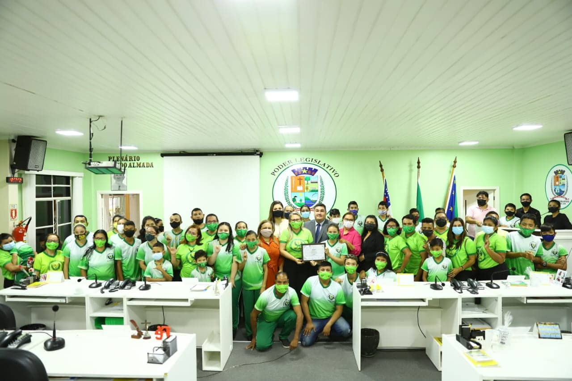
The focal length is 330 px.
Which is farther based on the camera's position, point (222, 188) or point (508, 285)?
point (222, 188)

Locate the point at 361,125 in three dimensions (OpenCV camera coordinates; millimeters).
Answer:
(1142, -977, 4934)

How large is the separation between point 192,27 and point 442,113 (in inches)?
133

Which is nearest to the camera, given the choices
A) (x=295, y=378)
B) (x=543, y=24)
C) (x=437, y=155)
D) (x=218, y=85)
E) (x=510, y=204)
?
(x=543, y=24)

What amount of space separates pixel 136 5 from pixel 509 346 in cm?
366

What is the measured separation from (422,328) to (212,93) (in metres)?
3.80

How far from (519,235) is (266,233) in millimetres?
3631

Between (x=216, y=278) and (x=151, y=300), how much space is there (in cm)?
89

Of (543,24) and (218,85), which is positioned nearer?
(543,24)

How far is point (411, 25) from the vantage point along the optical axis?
5.92 feet

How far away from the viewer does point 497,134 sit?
5.99 metres

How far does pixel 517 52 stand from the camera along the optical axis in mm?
2193

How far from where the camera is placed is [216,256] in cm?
471

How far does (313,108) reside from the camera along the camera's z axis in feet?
12.2

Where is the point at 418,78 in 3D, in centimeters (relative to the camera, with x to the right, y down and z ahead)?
(110, -93, 271)

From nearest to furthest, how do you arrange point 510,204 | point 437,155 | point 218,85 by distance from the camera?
point 218,85 → point 510,204 → point 437,155

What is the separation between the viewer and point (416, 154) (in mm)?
8188

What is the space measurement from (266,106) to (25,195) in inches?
213

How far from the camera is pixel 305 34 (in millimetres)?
1873

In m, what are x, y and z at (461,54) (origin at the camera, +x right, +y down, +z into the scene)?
(1.20, -0.92, 2.22)

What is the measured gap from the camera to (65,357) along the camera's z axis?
2574mm

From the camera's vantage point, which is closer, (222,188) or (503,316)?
(503,316)

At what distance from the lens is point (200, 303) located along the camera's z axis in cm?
428
